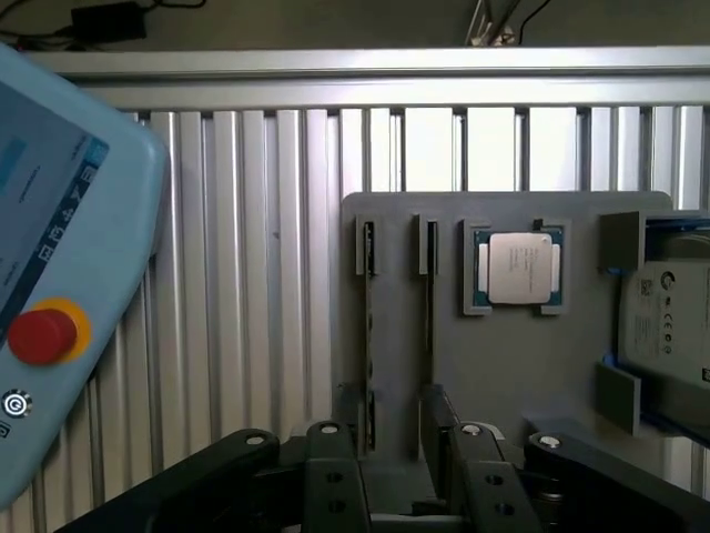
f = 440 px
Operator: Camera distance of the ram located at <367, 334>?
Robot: Depth: 25.9 centimeters.
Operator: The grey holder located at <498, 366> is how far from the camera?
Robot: 27.5 centimeters.
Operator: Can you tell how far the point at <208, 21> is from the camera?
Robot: The point at <208, 21> sits about 108.7 centimeters away.
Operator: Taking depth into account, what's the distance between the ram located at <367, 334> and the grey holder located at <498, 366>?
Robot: Approximately 8.8 centimeters.
